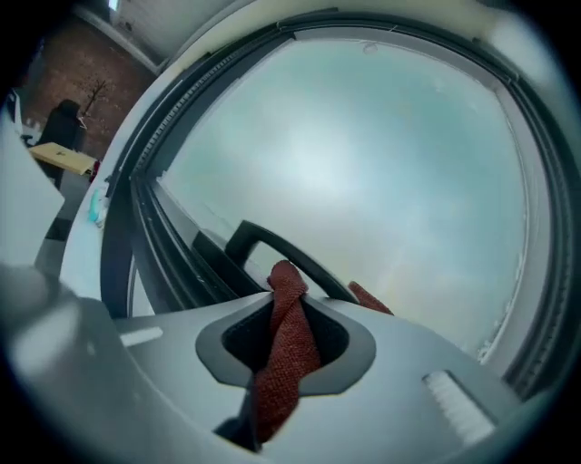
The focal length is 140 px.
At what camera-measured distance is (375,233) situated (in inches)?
5.08

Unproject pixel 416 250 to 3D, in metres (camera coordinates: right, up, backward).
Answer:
(0.129, -0.024, -0.113)

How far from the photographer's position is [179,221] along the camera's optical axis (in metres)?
0.179

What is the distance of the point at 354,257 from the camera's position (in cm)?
13.1

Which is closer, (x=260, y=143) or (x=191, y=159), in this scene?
(x=260, y=143)

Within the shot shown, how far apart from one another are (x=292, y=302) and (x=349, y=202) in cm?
11.4

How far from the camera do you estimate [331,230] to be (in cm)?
14.3

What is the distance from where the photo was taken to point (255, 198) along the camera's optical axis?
17.8 cm

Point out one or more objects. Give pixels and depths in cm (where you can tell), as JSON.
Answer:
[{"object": "cloth", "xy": [284, 355]}, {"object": "handle", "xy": [272, 243], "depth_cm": 11.6}]

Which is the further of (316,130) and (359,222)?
(316,130)

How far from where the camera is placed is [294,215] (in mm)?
158

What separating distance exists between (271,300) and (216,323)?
0.139 ft

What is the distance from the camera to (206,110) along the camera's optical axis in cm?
29.4

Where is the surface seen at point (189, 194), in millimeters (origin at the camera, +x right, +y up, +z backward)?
(-205, 66, -234)

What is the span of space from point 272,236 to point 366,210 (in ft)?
0.330

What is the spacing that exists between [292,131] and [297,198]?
0.367 ft

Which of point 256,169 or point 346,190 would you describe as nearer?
point 346,190

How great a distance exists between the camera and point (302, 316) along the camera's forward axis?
87 mm
